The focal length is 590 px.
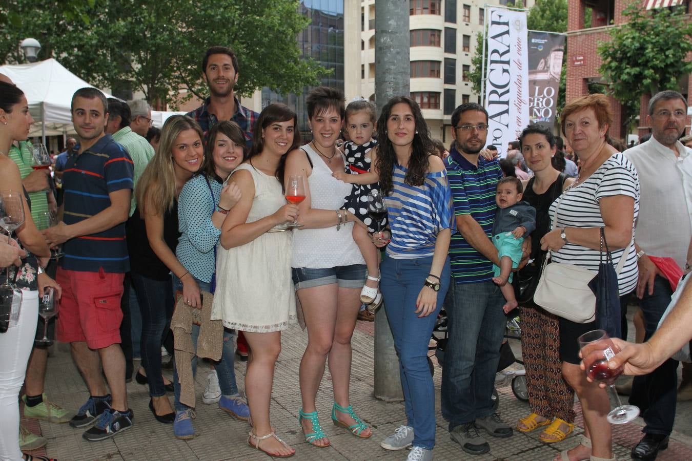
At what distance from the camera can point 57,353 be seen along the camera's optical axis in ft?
20.3

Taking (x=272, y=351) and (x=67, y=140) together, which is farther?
(x=67, y=140)

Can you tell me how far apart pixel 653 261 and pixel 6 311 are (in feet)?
13.1

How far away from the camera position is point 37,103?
10.7 metres

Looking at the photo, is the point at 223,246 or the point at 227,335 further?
the point at 227,335

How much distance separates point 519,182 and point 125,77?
24379 millimetres

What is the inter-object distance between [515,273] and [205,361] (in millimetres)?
3203

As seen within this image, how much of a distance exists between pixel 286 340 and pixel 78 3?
452cm

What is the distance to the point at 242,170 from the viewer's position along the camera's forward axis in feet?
12.3

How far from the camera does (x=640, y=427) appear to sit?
13.8 feet

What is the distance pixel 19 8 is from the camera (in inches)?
775

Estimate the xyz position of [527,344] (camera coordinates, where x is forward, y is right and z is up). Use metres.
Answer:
(4.25, 1.30, -0.82)

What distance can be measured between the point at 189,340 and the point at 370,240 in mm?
1475

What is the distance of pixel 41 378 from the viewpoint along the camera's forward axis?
4.50 meters

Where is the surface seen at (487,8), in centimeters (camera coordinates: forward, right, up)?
(1307, 311, 487)

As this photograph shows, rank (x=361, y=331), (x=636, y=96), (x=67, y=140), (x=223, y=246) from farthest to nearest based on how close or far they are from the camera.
1. (x=636, y=96)
2. (x=67, y=140)
3. (x=361, y=331)
4. (x=223, y=246)

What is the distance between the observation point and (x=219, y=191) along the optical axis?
420 centimetres

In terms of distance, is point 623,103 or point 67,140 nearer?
point 67,140

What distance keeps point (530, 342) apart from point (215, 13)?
23571 millimetres

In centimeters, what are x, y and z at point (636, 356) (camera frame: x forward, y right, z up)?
(177, 87, -38)

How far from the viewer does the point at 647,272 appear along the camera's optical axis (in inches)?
161

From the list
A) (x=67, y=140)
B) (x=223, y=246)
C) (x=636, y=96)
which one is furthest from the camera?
(x=636, y=96)

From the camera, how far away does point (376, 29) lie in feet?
14.6
